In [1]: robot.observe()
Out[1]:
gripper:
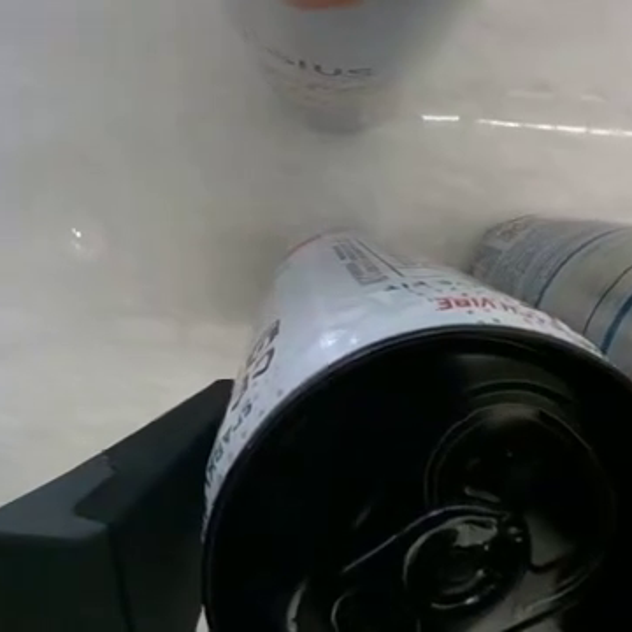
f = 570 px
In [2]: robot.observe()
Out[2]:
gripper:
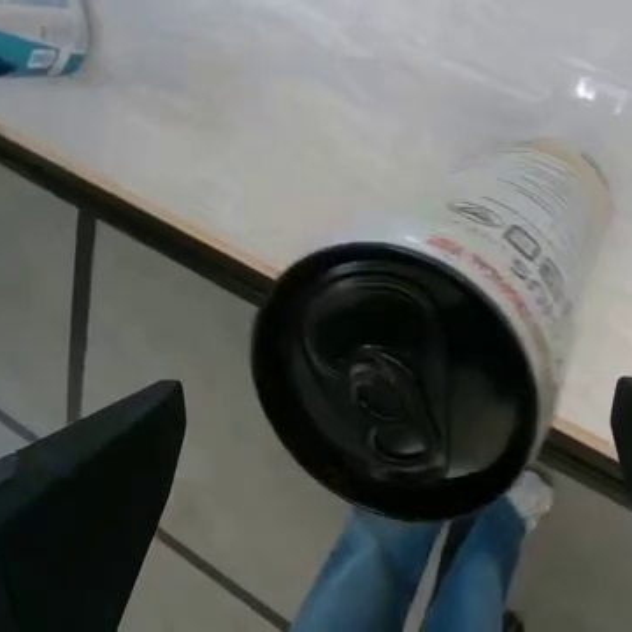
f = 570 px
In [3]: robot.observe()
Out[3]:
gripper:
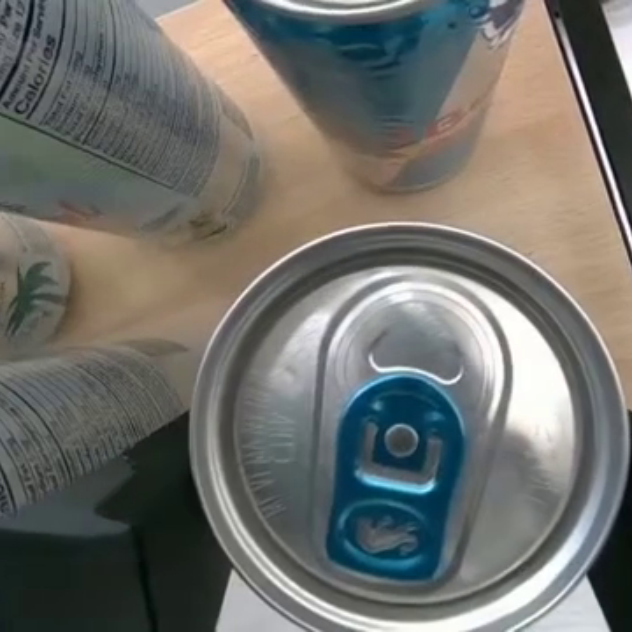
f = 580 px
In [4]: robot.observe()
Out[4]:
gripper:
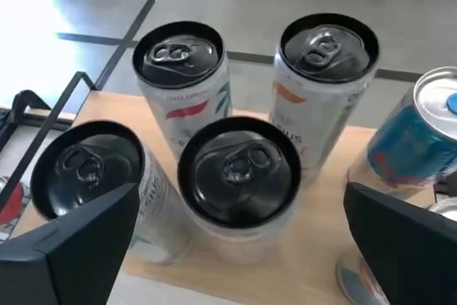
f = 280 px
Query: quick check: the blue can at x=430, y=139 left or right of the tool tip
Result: Right.
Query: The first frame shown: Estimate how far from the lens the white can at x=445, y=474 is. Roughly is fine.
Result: About 69 mm.
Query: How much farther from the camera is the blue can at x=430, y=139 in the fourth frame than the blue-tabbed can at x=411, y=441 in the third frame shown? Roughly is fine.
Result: 75 mm.
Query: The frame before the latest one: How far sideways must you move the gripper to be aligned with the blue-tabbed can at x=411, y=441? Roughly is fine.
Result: 3 mm left.
